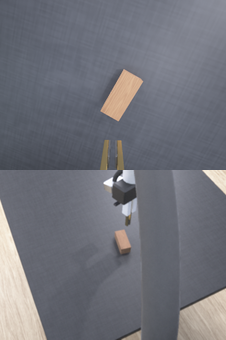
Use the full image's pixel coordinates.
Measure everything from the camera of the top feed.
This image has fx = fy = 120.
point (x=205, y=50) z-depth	20cm
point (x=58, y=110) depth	25cm
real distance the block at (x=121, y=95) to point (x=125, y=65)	6cm
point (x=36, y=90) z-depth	24cm
